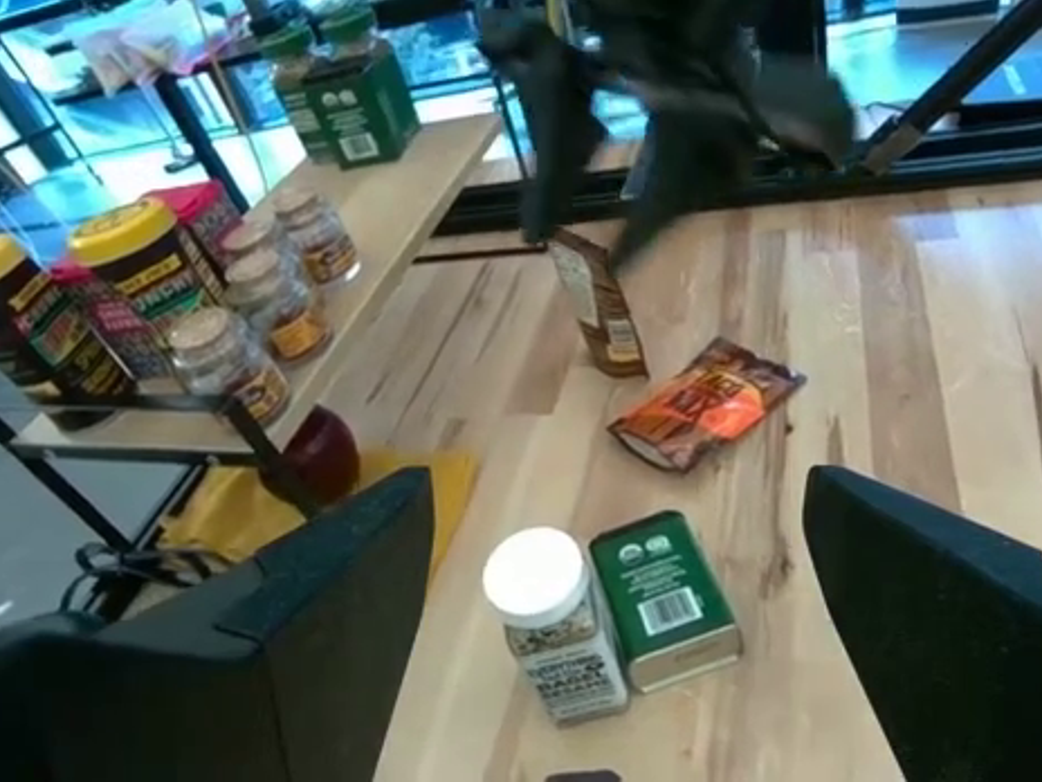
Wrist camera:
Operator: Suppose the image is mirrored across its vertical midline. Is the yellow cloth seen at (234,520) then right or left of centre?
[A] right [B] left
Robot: [A] right
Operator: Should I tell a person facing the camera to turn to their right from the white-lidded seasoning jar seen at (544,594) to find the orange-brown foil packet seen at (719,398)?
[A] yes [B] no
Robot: [B] no
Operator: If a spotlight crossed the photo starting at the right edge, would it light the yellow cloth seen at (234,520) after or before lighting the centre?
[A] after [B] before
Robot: [A] after
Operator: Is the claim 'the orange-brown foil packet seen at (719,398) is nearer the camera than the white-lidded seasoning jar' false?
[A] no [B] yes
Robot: [B] yes
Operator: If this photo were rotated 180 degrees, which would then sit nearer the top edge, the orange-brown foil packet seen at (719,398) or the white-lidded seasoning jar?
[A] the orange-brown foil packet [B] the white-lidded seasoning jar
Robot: [B] the white-lidded seasoning jar
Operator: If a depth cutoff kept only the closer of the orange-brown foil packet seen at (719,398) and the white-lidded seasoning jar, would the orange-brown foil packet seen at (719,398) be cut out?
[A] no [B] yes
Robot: [B] yes
